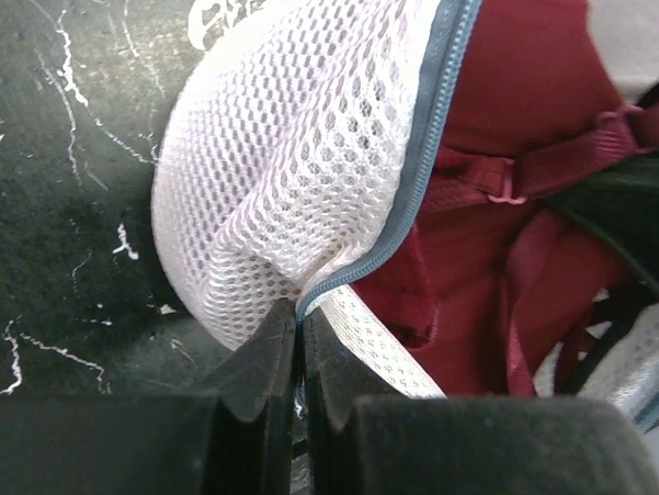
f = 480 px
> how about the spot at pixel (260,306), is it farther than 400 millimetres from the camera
no
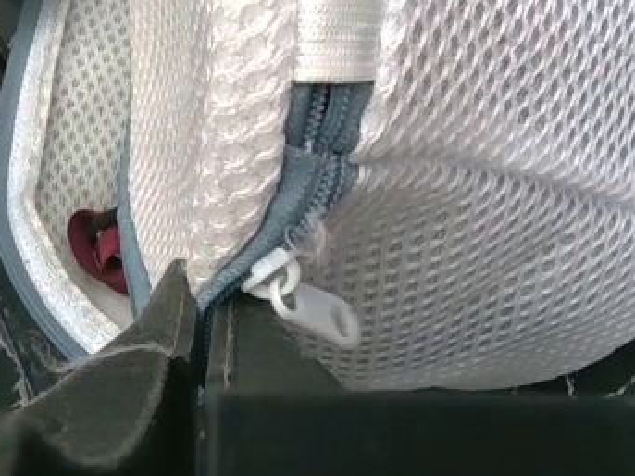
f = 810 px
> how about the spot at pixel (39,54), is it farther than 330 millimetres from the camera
no
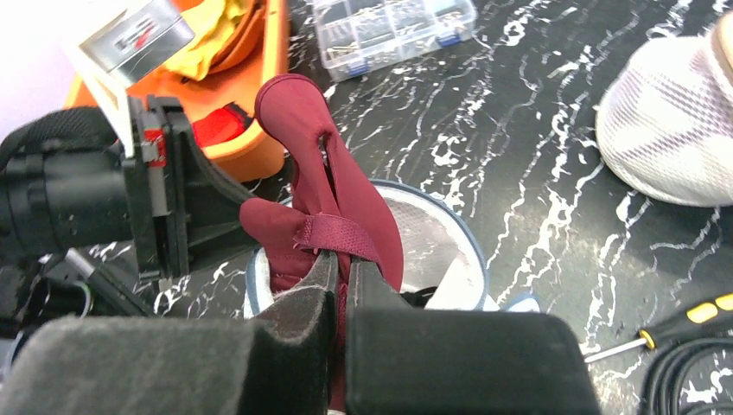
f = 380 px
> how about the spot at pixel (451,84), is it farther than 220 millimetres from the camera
yes
